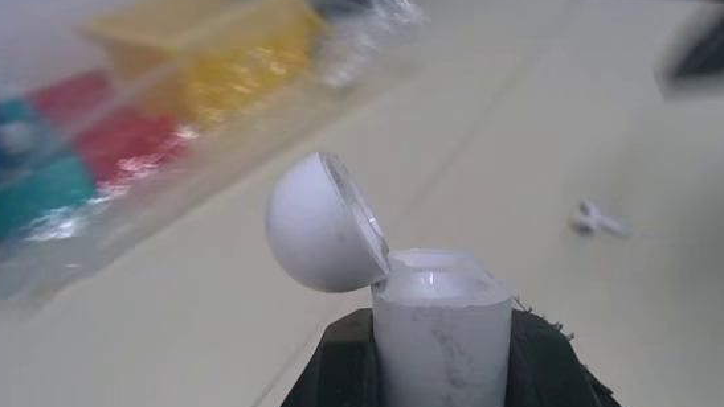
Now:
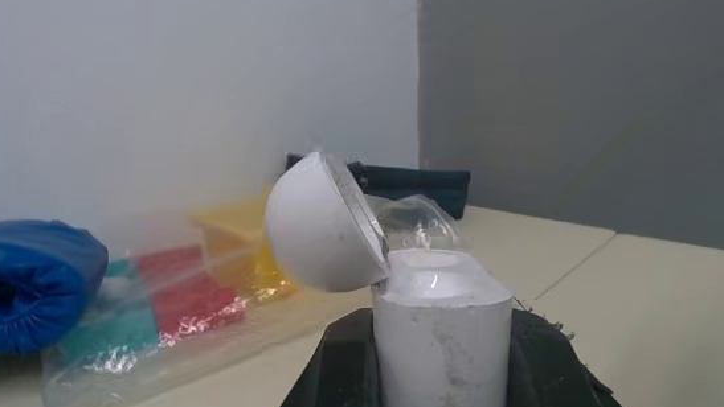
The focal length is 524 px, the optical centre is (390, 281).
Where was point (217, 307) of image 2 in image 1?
[160, 141]
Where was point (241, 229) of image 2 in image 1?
[155, 38]
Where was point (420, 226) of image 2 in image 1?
[374, 3]
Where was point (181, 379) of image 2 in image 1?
[143, 233]
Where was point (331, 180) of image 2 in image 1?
moved
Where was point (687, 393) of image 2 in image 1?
[694, 161]
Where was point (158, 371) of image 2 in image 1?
[113, 229]
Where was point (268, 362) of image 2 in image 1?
[236, 197]
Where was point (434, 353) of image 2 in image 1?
moved
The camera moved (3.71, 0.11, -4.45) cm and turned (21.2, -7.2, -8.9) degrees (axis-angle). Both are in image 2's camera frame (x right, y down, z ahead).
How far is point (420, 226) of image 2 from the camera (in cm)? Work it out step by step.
Same point in image 1: (374, 3)
Lens distortion: small
Corrected for the turn = (374, 3) rotated by (-21.2, 7.2, 8.9) degrees = (463, 223)
Parallax in x = 463 − 420 = 43 px
Pixels from centre = 463 − 390 = 73 px
Depth = (focal length × move right − pixels from centre × move ahead) ÷ parallax = (524 × 3.71 − 73 × (-4.45)) ÷ 43 = (1944.04 − (-324.85)) ÷ 43 = 2268.89 ÷ 43 = 52.8 cm
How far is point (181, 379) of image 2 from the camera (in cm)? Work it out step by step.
Same point in image 1: (143, 233)
Lens distortion: small
Corrected for the turn = (143, 233) rotated by (-21.2, 7.2, 8.9) degrees = (210, 395)
Parallax in x = 210 − 181 = 29 px
Pixels from centre = 210 − 390 = -180 px
Depth = (focal length × move right − pixels from centre × move ahead) ÷ parallax = (524 × 3.71 − (-180) × (-4.45)) ÷ 29 = (1944.04 − 801) ÷ 29 = 1143.04 ÷ 29 = 39.4 cm
